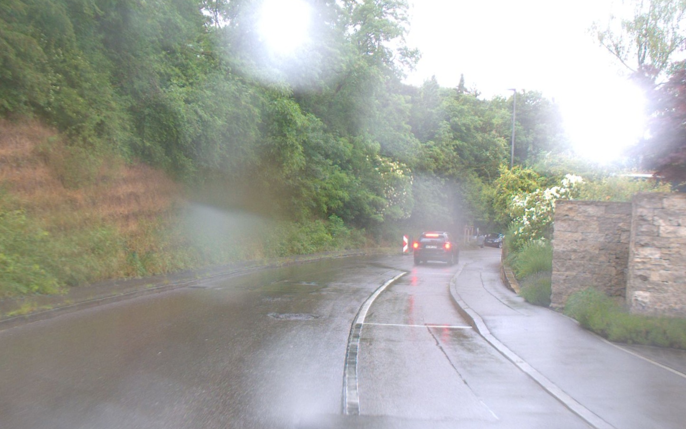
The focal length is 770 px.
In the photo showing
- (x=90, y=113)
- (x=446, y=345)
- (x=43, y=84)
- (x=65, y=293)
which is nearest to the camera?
(x=446, y=345)

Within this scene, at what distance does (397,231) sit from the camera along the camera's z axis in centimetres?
5878

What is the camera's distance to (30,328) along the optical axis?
440 inches

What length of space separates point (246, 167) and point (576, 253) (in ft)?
70.2

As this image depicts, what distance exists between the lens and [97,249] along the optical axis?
18699mm

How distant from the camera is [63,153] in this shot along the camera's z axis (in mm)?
19744

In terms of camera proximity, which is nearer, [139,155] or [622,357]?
[622,357]

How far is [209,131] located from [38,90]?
32.7 feet

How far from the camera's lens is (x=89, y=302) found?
14.0 metres

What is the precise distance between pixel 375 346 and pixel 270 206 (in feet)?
90.7

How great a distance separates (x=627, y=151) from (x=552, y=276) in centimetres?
412

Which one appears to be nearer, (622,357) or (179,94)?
(622,357)

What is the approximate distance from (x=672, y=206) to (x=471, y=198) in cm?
5643

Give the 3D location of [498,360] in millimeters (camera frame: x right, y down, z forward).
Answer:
(1902, 1711, 9467)

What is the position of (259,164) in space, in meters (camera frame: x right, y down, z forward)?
(-3.79, -2.18, 34.70)

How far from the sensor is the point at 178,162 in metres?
27.1

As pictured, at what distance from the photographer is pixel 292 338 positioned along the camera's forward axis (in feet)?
36.3

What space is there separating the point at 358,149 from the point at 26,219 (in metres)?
38.1

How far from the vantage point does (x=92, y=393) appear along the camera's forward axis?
7022mm

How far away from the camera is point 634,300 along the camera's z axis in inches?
457

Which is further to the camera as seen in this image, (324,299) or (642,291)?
(324,299)

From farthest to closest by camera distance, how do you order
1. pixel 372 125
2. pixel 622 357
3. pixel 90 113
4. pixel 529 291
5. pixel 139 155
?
pixel 372 125, pixel 139 155, pixel 90 113, pixel 529 291, pixel 622 357

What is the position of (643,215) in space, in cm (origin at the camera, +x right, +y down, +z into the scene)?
(430, 1, 1117)
